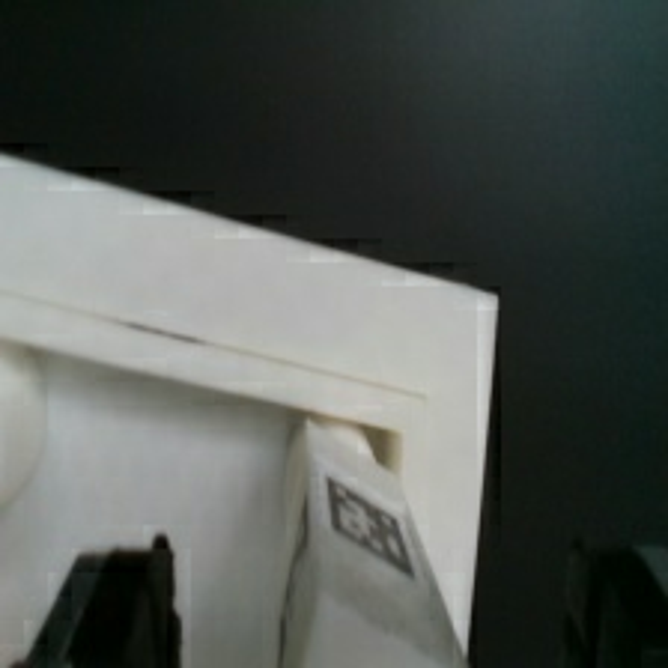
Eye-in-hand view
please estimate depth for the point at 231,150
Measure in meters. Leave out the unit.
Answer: 0.160
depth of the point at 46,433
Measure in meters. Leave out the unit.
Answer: 0.156
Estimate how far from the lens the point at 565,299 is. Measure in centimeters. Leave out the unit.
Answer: 17.6
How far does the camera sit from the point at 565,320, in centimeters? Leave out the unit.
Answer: 17.7
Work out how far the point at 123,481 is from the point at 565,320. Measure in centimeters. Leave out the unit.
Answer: 16.1
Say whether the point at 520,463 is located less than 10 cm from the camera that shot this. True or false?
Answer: False
